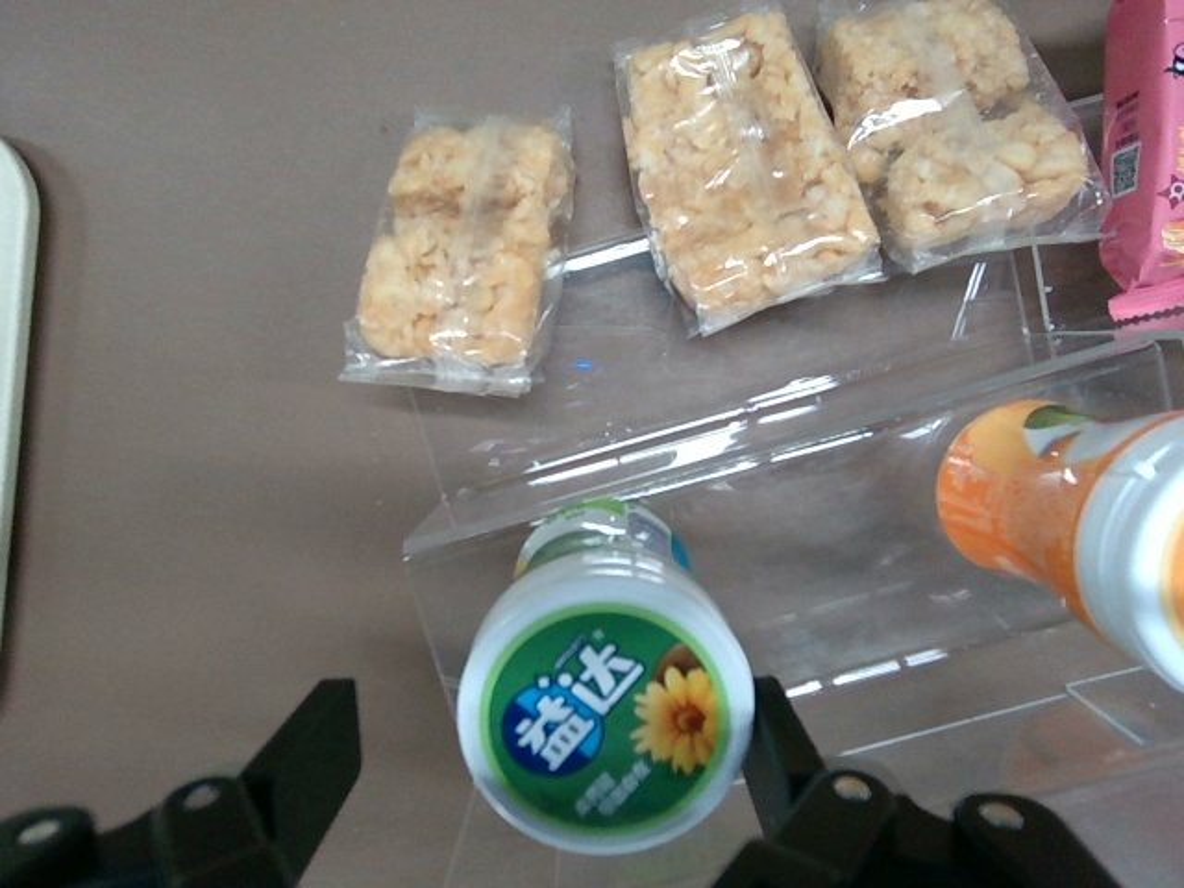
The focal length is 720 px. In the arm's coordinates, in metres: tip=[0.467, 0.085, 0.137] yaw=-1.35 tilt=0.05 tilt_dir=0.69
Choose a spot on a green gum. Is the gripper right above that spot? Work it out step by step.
Green gum: at (605, 702)
Going straight down, the gripper lands at: (555, 689)
Offset right in the image ≈ 0.011 m
Offset up in the image ≈ 0.008 m
Image right, in the arm's axes = (cos(yaw), sin(yaw)) = (cos(-1.35), sin(-1.35)) = (0.219, -0.976)
Image up, in the arm's axes = (-sin(yaw), cos(yaw)) = (0.976, 0.219)
Move = offset right * image right + offset up * image up = 0.011 * (0.219, -0.976) + 0.008 * (0.976, 0.219) = (0.010, -0.009) m
New position = tip + move = (0.467, 0.085) + (0.010, -0.009) = (0.477, 0.076) m
Distance to move = sqrt(0.010^2 + (-0.009)^2) = 0.013 m
Lined up (within 0.02 m)? 0.013 < 0.02, so yes
